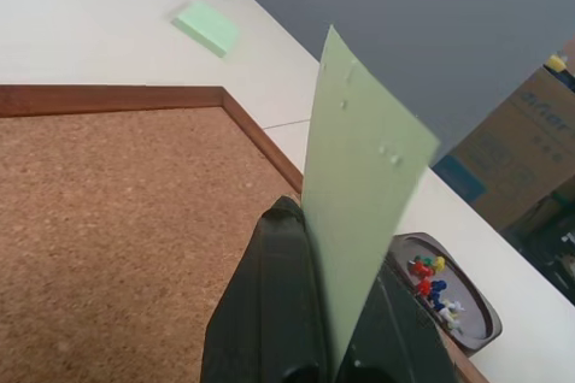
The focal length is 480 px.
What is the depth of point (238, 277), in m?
0.073
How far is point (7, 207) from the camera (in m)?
0.163
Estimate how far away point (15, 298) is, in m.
0.142
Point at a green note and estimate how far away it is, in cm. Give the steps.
Position in the image: (370, 151)
Edge pixels: (335, 366), (382, 85)
Apparent span = √((382 − 335)² + (366 − 85)²) = 285 px
Real span ≈ 3.9 cm
Distance from the camera = focal length × real span ÷ apparent span = 480 × 3.9 ÷ 285 = 6.6 cm
